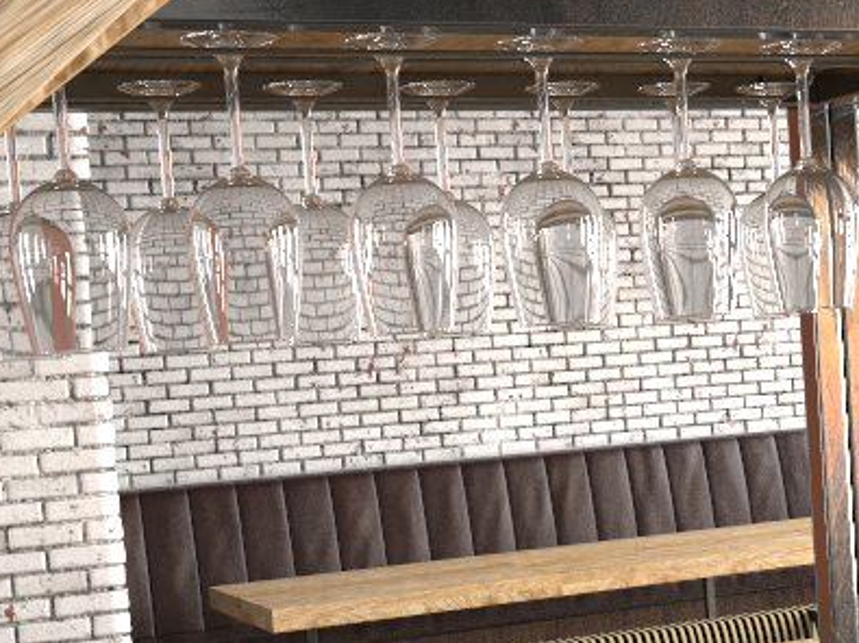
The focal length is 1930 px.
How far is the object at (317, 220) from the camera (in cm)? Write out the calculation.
Edges: (304, 78), (334, 344)
Real size ≈ 28.1 cm
Size in the image = √((334 - 304)² + (344 - 78)²) = 268 px
Distance from the camera = focal length × real size / size in the image = 1930 × 28.1 / 268 = 202.4 cm
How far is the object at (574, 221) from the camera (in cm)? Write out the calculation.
Edges: (552, 83), (582, 328)
Real size ≈ 27.6 cm
Size in the image = √((582 - 552)² + (328 - 83)²) = 247 px
Distance from the camera = focal length × real size / size in the image = 1930 × 27.6 / 247 = 215.7 cm
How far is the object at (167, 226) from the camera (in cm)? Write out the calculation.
Edges: (155, 79), (170, 352)
Real size ≈ 27.6 cm
Size in the image = √((170 - 155)² + (352 - 79)²) = 273 px
Distance from the camera = focal length × real size / size in the image = 1930 × 27.6 / 273 = 195.1 cm
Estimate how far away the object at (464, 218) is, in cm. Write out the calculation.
Edges: (449, 80), (449, 334)
Real size ≈ 27.6 cm
Size in the image = 334 - 80 = 254 px
Distance from the camera = focal length × real size / size in the image = 1930 × 27.6 / 254 = 209.7 cm
